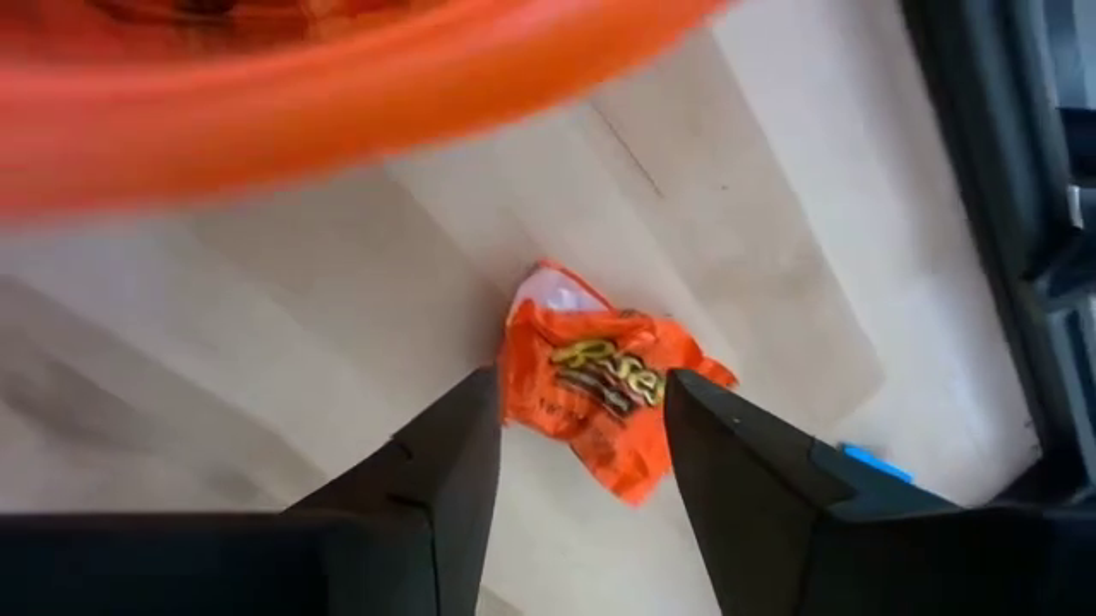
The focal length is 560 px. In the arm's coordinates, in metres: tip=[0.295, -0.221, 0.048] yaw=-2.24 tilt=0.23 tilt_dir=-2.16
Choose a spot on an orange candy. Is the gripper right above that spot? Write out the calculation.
Orange candy: at (598, 385)
Spot straight below the gripper: (545, 319)
Gap right in the image ≈ 0.015 m
Gap up in the image ≈ -0.021 m
Image right, in the arm's axes = (cos(yaw), sin(yaw)) = (cos(-2.24), sin(-2.24)) = (-0.620, -0.784)
Image up, in the arm's axes = (-sin(yaw), cos(yaw)) = (0.784, -0.620)
Move = gap right × image right + gap up × image up = 0.015 × (-0.620, -0.784) + (-0.021) × (0.784, -0.620) = (-0.026, 0.001) m
Goal = tip + move = (0.295, -0.221) + (-0.026, 0.001) = (0.269, -0.220) m
Distance to move = √((-0.026)² + 0.001²) = 0.026 m
Lined up (within 0.02 m)? 0.026 ≥ 0.02, so no
